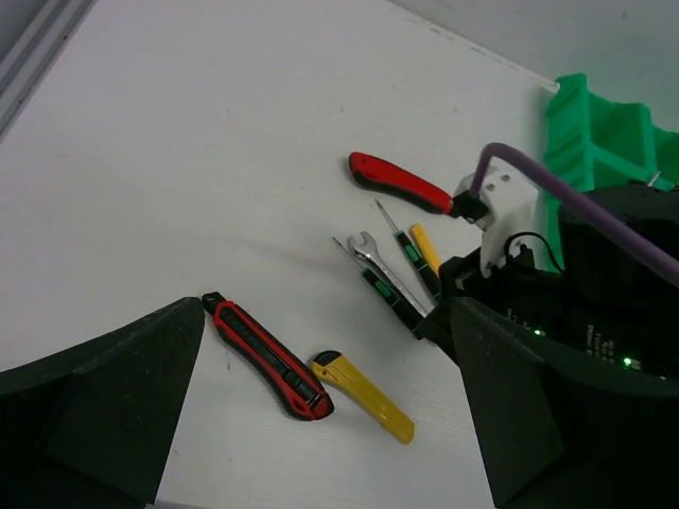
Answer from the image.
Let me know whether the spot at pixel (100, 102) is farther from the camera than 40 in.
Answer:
No.
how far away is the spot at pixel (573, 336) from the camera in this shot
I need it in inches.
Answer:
Around 10.5 in.
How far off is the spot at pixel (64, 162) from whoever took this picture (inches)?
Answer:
That's 15.4 in.
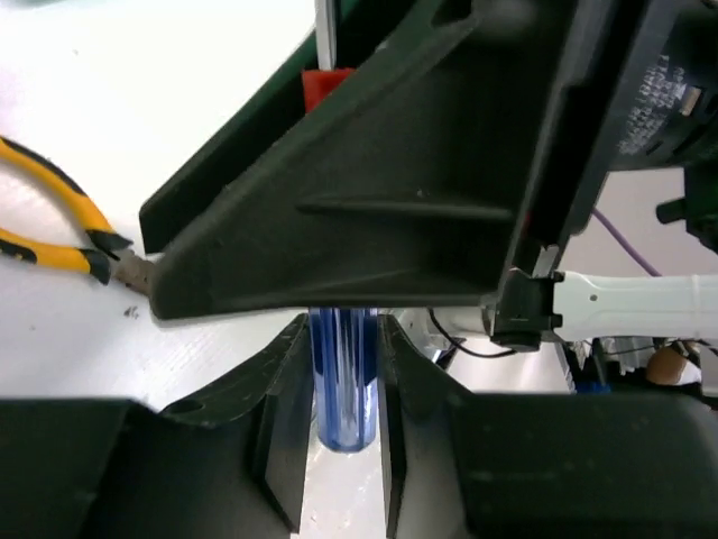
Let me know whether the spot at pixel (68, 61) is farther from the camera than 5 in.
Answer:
Yes.
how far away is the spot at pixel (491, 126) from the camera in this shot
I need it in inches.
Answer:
Around 3.8 in.
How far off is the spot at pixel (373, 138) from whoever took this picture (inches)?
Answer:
That's 3.4 in.
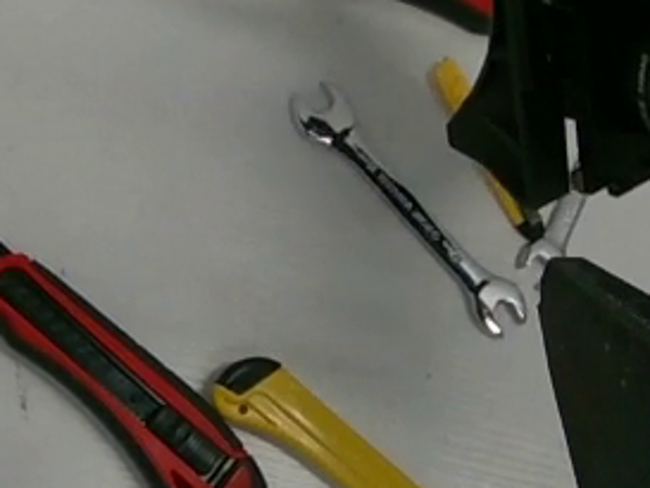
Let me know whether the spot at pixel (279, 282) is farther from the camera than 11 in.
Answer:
Yes.
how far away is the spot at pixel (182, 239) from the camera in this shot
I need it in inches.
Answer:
Around 16.2 in.
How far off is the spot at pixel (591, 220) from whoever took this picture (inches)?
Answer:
That's 19.4 in.
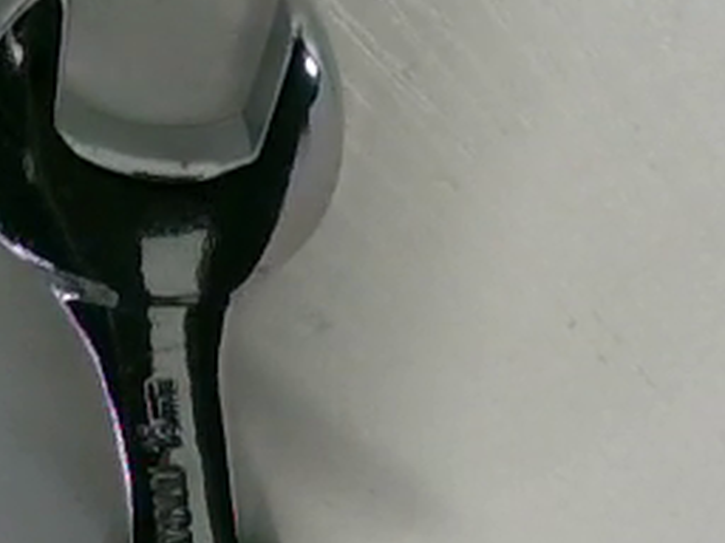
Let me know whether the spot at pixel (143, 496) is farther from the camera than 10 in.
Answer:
No.
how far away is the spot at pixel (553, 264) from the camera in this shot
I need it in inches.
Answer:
Around 4.1 in.
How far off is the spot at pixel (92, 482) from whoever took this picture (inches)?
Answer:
That's 4.8 in.
